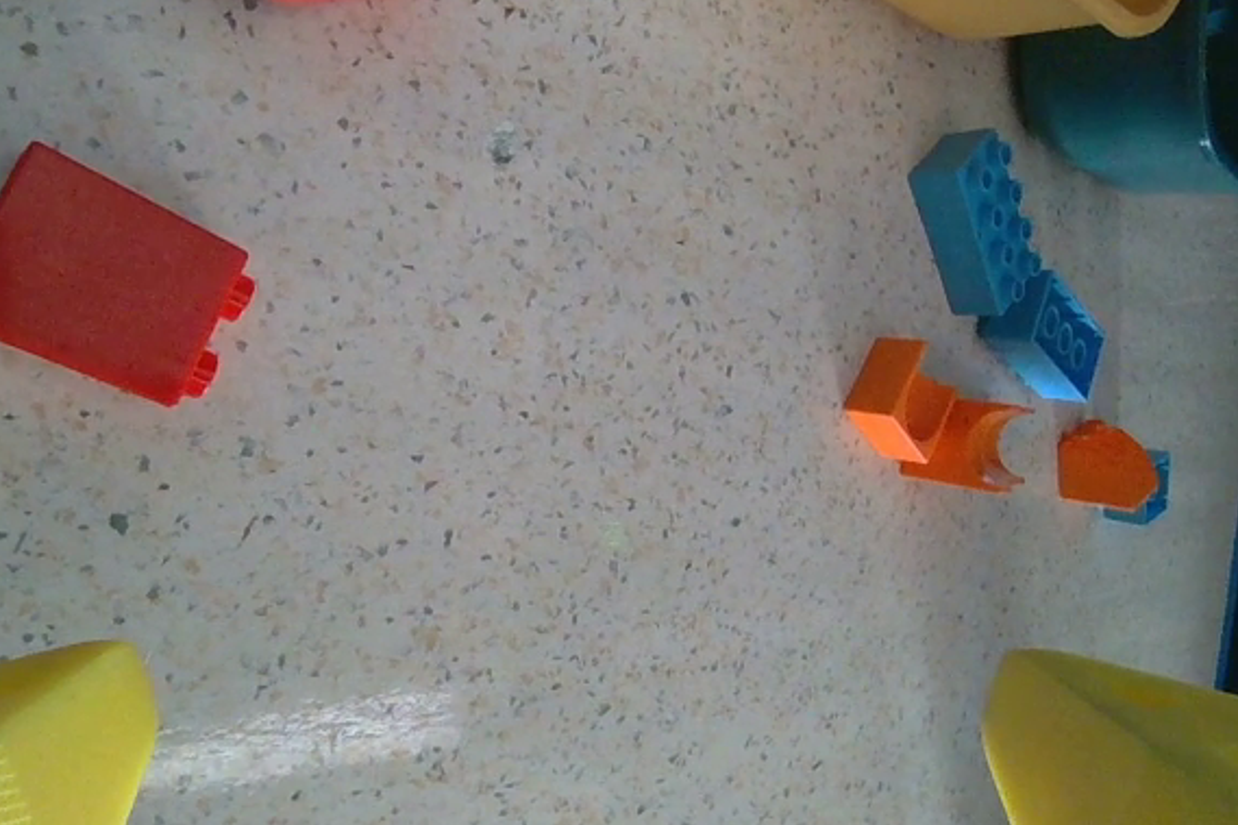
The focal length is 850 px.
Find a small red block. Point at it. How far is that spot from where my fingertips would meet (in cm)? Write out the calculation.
Where the fingertips would meet: at (566, 691), depth ≈ 9.3 cm
Small red block: at (88, 277), depth ≈ 13.9 cm
Forward = object depth - fingertip depth = 13.9 - 9.3 = 4.6 cm
Right of the fingertips ≈ -7.9 cm
Down from the fingertips ≈ -5.1 cm
Distance = √(forward² + right² + down²) = √(4.6² + (-7.9)² + (-5.1)²) = 10.5 cm
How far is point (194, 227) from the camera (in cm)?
14.9
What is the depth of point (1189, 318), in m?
0.50
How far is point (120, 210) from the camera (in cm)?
14.1
